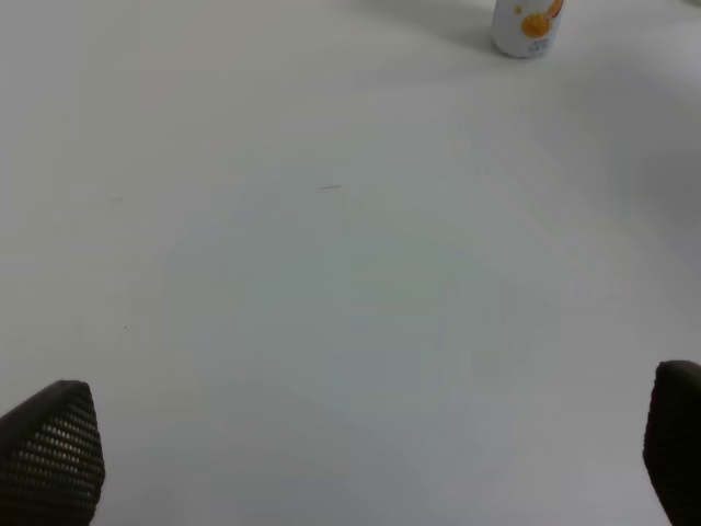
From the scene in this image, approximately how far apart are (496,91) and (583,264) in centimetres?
15.9

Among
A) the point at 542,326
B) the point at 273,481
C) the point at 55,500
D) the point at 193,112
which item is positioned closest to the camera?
the point at 55,500

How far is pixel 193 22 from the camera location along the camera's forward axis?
1.820 feet

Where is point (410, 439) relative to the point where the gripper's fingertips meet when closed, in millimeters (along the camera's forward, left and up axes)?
(241, -27, -67)

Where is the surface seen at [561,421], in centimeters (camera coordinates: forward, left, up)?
(36.5, -11.3, -8.5)

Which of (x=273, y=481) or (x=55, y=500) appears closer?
(x=55, y=500)

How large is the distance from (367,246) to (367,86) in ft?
0.483

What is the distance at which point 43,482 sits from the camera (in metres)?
0.100

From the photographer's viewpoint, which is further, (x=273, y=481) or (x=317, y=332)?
(x=317, y=332)

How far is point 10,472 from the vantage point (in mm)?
92

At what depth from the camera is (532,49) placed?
0.511m

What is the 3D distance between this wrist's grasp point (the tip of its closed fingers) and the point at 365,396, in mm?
259

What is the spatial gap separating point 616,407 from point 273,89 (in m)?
0.327

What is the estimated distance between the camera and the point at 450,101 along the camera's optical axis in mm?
499

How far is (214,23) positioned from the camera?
553 millimetres

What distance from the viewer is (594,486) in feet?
1.137

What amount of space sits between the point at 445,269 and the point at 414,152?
0.099m

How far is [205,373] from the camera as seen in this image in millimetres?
385

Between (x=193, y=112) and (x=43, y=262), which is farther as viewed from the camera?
(x=193, y=112)

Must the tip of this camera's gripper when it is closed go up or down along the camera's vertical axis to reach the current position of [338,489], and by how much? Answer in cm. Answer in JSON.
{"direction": "down", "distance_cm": 8.9}

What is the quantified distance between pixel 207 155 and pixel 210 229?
6.6 cm

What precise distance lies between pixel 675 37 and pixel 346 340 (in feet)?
1.202

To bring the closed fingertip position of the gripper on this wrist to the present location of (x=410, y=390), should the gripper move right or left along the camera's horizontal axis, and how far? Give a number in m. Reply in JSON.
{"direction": "right", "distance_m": 0.028}

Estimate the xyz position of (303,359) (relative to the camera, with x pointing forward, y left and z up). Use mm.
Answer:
(388, 29, -56)

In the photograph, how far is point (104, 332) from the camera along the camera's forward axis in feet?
1.315

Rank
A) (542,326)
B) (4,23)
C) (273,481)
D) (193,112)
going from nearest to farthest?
1. (273,481)
2. (542,326)
3. (193,112)
4. (4,23)

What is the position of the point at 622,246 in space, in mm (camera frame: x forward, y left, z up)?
(426, -170, 12)
